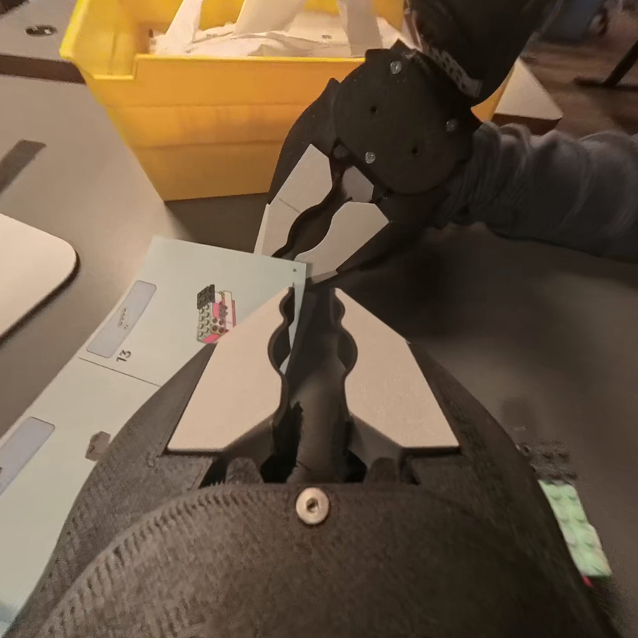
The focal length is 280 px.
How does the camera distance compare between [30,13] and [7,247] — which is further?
[30,13]

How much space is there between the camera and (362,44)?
233 mm

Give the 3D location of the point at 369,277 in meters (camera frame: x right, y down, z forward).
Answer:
(0.039, -0.033, 0.217)

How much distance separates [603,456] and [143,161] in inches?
14.06

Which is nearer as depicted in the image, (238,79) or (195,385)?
(195,385)

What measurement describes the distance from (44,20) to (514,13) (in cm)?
60.9

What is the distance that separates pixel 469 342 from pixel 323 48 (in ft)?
0.881

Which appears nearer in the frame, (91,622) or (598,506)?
(91,622)

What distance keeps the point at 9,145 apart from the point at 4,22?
27.1 centimetres

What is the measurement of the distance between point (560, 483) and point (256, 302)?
0.177 metres

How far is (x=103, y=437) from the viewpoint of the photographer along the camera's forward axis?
0.470ft

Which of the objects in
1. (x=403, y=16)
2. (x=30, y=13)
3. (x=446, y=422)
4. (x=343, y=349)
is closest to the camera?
(x=446, y=422)

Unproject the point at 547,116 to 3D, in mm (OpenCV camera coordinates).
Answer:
(298, -265, 364)

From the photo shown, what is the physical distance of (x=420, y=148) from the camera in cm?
14.2

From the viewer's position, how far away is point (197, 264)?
0.624ft

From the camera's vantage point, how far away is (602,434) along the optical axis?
0.172 metres

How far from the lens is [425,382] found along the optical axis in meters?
0.081

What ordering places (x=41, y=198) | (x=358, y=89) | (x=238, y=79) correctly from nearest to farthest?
(x=358, y=89) → (x=238, y=79) → (x=41, y=198)

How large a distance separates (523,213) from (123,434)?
0.908 feet

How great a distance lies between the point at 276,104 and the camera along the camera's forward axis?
7.20 inches

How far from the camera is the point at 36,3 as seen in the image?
0.391 metres

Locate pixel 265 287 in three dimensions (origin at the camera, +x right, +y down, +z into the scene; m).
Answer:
(-0.034, -0.019, 0.170)

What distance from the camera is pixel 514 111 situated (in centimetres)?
36.1
